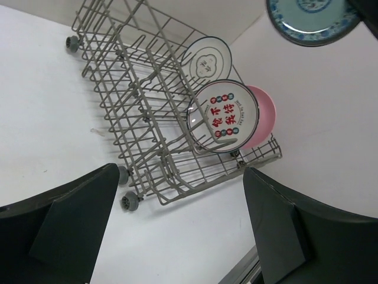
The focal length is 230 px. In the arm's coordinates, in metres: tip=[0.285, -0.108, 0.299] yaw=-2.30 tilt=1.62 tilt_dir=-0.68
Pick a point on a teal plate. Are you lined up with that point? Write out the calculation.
Teal plate: pixel (311, 20)
Where the gripper would land if lowered straight down: (44, 267)
Error right in the image ≈ 0.140 m
Error up in the image ≈ 0.277 m
Image right, in the arm's axes = (cos(yaw), sin(yaw)) = (cos(-2.30), sin(-2.30)) = (-0.666, -0.746)
Image up, in the arm's axes = (-sin(yaw), cos(yaw)) = (0.746, -0.666)
Move = error right · image right + error up · image up = 0.140 · (-0.666, -0.746) + 0.277 · (0.746, -0.666) = (0.113, -0.289) m
Goal = tip + move = (0.285, -0.108) + (0.113, -0.289) = (0.398, -0.397) m
Length of the move = √(0.113² + (-0.289)²) = 0.310 m
Lined up (within 0.02 m)? 0.310 ≥ 0.02, so no
